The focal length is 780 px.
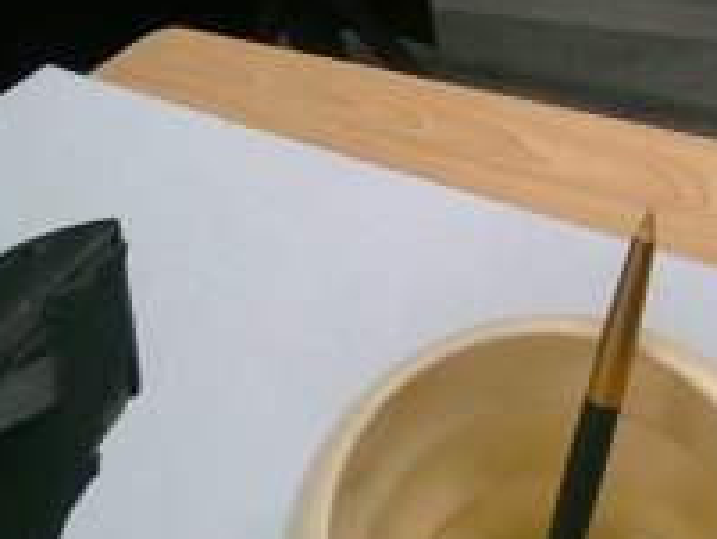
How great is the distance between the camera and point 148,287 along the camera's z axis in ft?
1.201

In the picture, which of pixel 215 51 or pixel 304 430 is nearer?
pixel 304 430

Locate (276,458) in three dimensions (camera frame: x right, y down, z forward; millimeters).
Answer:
(-28, 66, 282)

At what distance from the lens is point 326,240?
1.169 ft

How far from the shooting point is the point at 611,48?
151.1cm

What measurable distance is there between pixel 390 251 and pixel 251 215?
8.0 cm

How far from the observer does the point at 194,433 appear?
29.9 centimetres

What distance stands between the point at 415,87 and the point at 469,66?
1184 mm

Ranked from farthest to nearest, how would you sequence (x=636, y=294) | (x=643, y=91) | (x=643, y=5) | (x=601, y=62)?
(x=643, y=5), (x=601, y=62), (x=643, y=91), (x=636, y=294)

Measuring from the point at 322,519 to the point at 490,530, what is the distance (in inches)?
3.16

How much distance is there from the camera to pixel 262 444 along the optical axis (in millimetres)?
288

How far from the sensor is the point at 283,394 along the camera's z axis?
0.989 feet

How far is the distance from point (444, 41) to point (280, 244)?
1.436 metres

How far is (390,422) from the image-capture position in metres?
0.171

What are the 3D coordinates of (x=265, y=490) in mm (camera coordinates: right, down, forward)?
(-31, 75, 274)

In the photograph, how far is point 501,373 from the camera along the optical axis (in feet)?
0.584

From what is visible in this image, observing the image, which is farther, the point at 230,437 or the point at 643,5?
the point at 643,5

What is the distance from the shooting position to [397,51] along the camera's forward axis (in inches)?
57.19

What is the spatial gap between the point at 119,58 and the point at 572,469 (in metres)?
0.519

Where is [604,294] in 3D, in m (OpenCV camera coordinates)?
(0.096, 0.010, 0.295)

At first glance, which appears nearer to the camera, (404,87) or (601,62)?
(404,87)

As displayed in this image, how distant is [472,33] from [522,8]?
13.8 centimetres

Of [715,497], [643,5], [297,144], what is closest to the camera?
[715,497]
